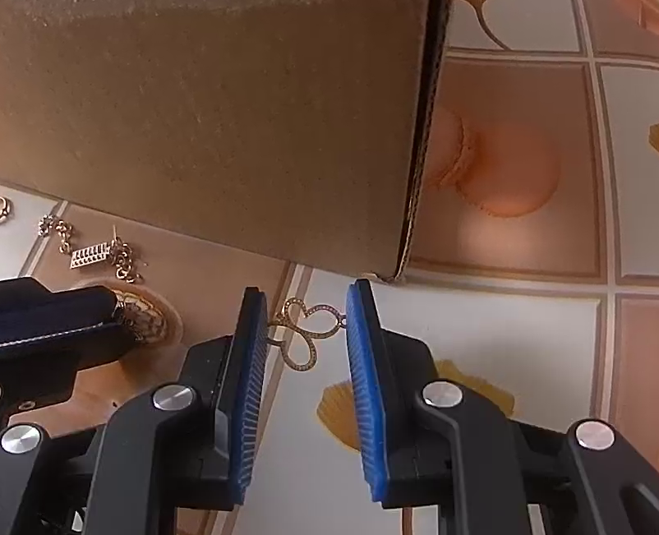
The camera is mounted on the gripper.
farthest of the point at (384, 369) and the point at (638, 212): The point at (638, 212)
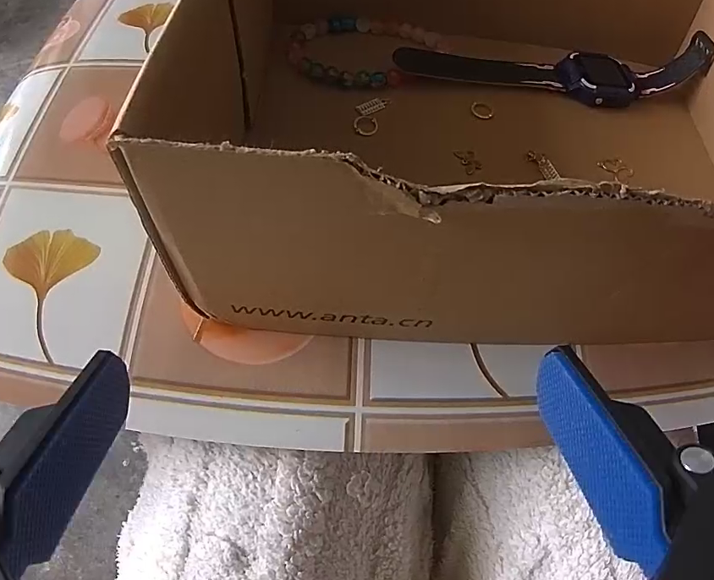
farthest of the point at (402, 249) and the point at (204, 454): The point at (204, 454)
